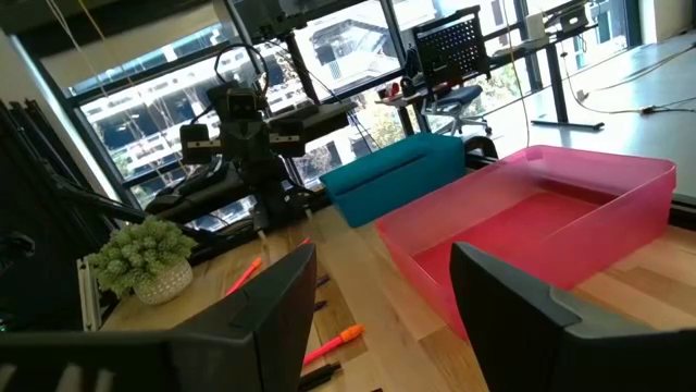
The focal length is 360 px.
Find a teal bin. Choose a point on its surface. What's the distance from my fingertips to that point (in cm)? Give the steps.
Where the fingertips would meet: at (389, 258), depth: about 10.9 cm
Teal bin: at (414, 167), depth: about 62.5 cm
Forward = object depth - fingertip depth = 62.5 - 10.9 = 51.6 cm
Right of the fingertips: about 9.4 cm
Down from the fingertips: about -7.3 cm
Total distance = sqrt(forward^2 + right^2 + down^2) = sqrt(51.6^2 + 9.4^2 + (-7.3)^2) = 53.0 cm
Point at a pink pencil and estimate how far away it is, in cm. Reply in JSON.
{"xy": [257, 261], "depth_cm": 62.3}
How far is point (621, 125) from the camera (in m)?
2.57
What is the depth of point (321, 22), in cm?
320.9
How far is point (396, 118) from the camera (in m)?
3.19
